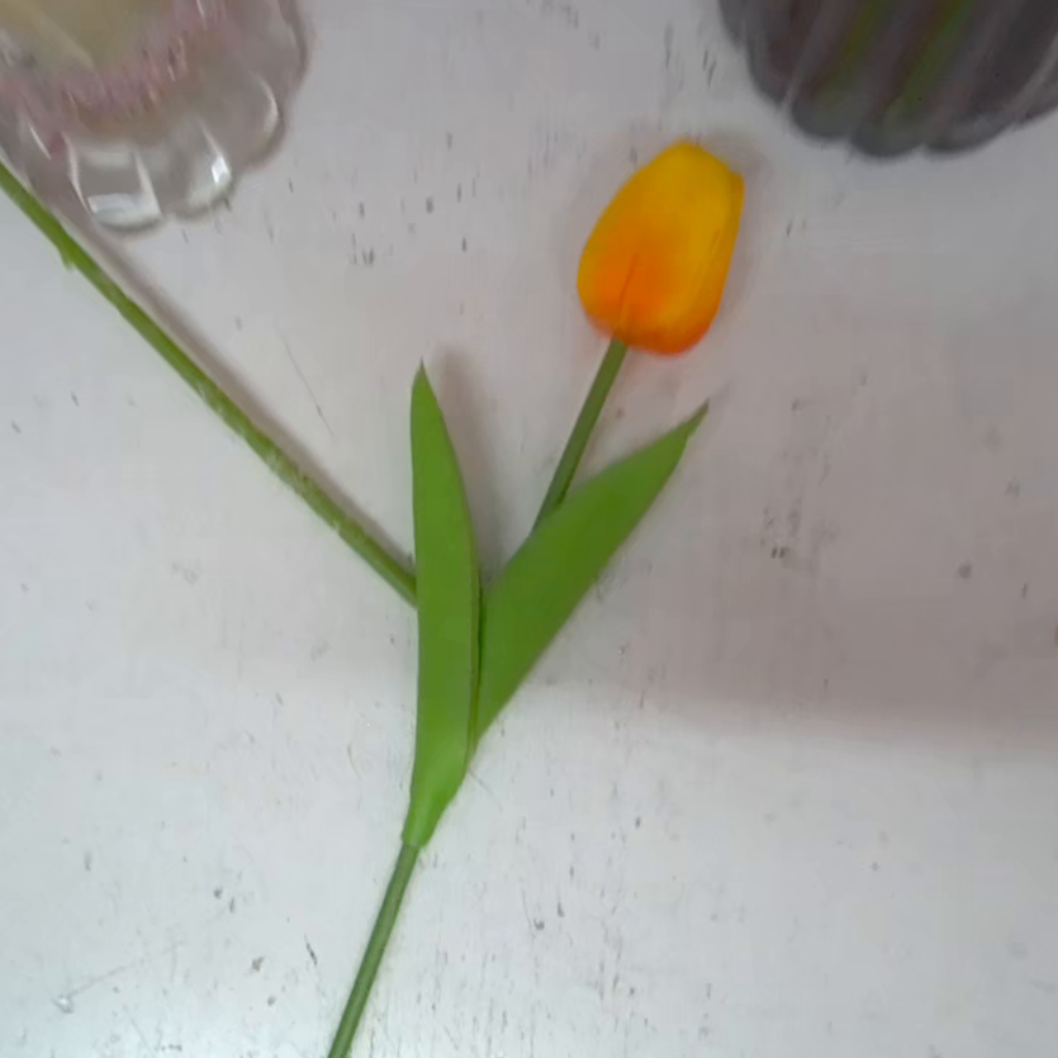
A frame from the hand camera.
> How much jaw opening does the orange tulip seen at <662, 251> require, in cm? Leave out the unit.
3.3
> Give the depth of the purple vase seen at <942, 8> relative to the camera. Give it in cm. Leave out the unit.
17.9
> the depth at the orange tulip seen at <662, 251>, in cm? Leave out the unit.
20.0
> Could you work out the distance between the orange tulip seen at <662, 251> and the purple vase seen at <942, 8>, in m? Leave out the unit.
0.070
